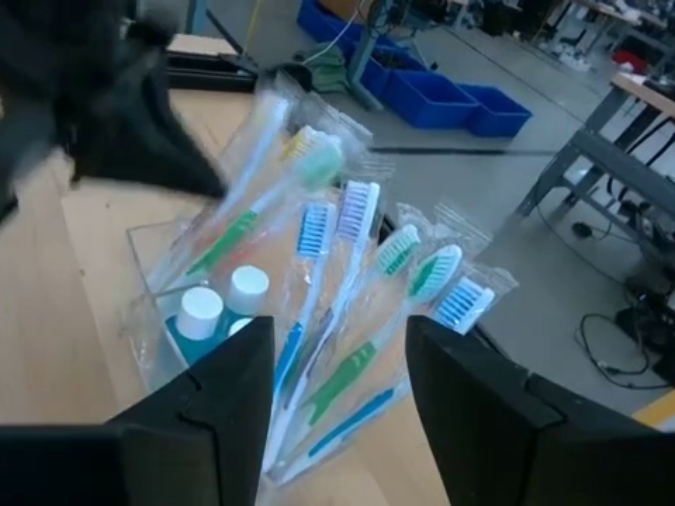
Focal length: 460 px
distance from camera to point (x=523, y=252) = 2.4 metres
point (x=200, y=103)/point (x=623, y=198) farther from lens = point (x=623, y=198)
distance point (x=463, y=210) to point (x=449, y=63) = 2.4 metres
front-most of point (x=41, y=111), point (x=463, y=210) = point (x=41, y=111)
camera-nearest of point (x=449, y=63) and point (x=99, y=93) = point (x=99, y=93)
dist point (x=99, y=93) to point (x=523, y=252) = 2.5 metres
